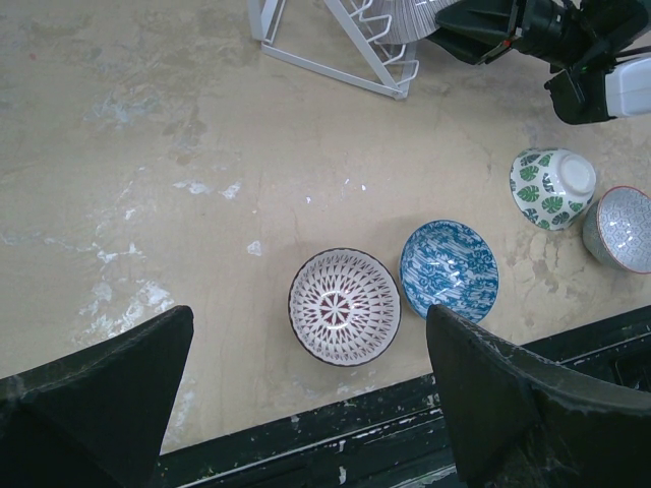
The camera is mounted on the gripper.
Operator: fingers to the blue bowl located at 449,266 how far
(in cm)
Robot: 35.8 cm
